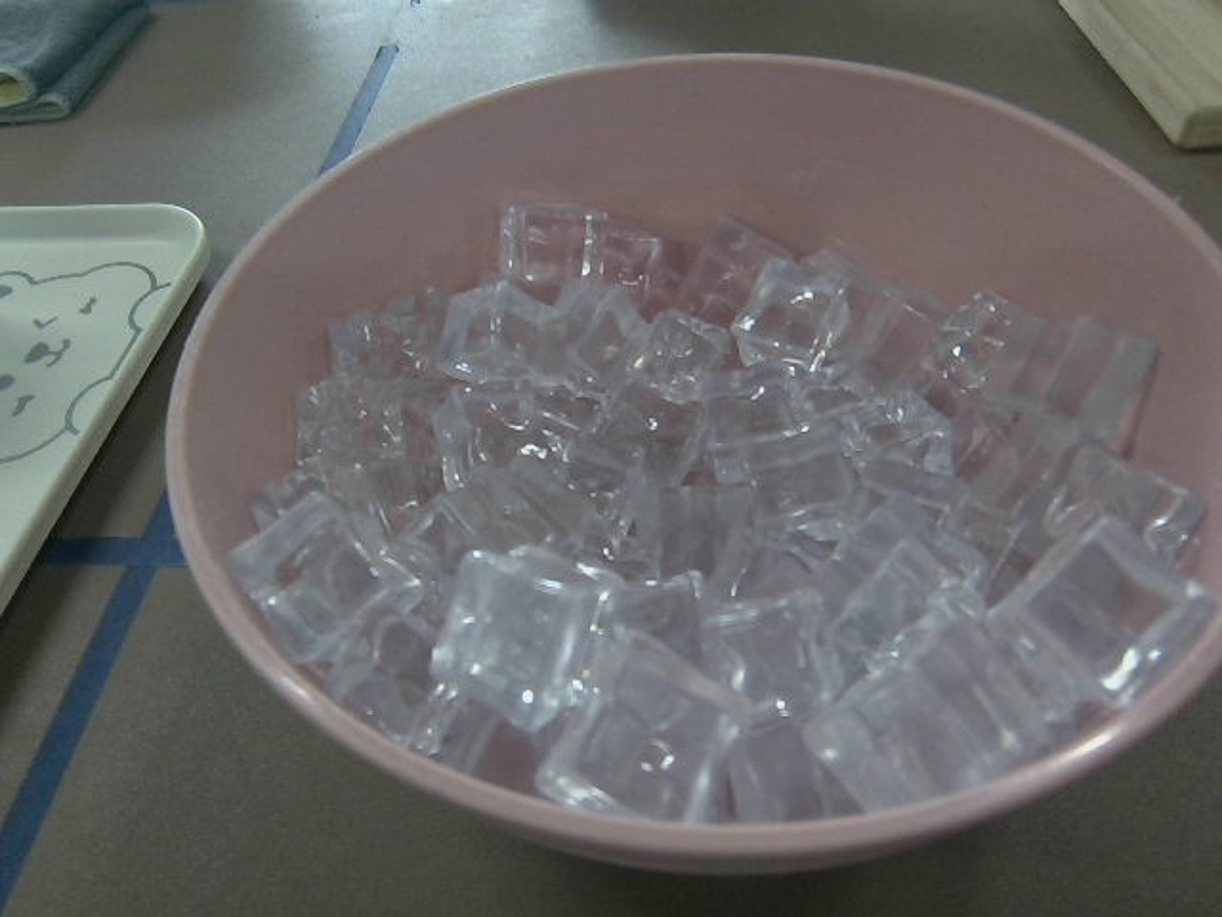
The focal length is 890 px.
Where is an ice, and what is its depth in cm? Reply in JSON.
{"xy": [642, 749], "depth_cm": 13.6}
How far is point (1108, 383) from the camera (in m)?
0.195
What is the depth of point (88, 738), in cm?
23.3
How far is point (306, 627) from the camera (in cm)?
14.6
